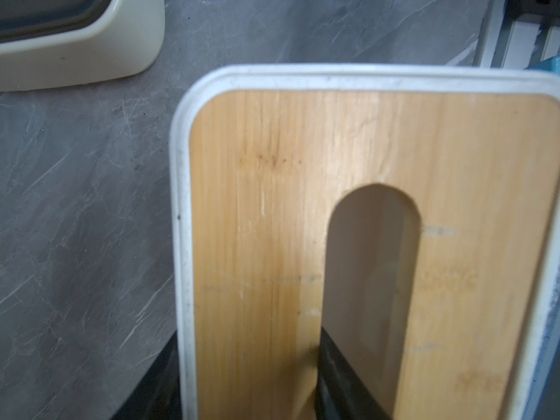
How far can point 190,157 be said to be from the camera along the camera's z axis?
0.06m

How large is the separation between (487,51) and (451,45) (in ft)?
0.10

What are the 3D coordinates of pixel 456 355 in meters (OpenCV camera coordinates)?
(0.061, 0.048, 0.092)

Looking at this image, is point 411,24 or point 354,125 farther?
point 411,24

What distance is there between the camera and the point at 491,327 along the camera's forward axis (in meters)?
0.09

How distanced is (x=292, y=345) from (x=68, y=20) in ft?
0.67

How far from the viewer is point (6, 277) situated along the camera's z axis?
0.21 m

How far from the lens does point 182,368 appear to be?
7.2 cm

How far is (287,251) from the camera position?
73mm

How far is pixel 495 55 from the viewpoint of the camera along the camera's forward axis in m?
0.22

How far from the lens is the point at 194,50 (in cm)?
19.8

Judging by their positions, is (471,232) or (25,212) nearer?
(471,232)

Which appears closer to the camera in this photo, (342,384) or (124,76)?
(342,384)

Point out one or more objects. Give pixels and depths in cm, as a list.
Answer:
- bamboo-lidded tissue box (250, 218): 6.9 cm

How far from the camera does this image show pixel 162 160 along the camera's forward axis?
0.682 ft

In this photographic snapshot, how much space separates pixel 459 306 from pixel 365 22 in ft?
0.71

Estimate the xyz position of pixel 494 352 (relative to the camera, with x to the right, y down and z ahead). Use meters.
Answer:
(0.074, 0.047, 0.093)

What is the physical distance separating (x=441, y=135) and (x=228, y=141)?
0.206ft
